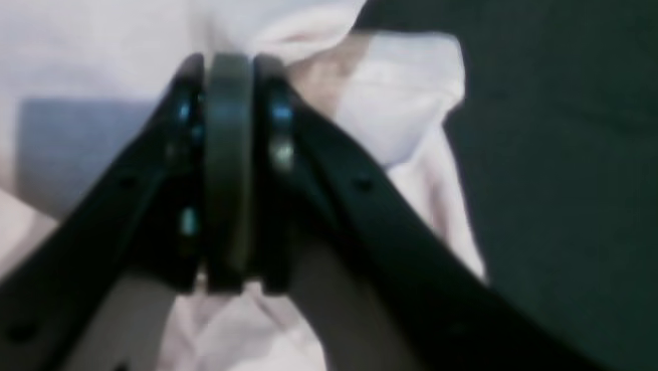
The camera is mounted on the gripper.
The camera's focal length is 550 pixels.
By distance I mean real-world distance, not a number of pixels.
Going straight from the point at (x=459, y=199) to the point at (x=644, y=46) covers 10.9 centimeters.
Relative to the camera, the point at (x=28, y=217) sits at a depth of 15.7 centimeters.
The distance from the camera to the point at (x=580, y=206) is 26.2 centimeters.
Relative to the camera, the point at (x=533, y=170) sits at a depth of 24.8 centimeters.
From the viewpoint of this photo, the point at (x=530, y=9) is 23.1 centimeters away.
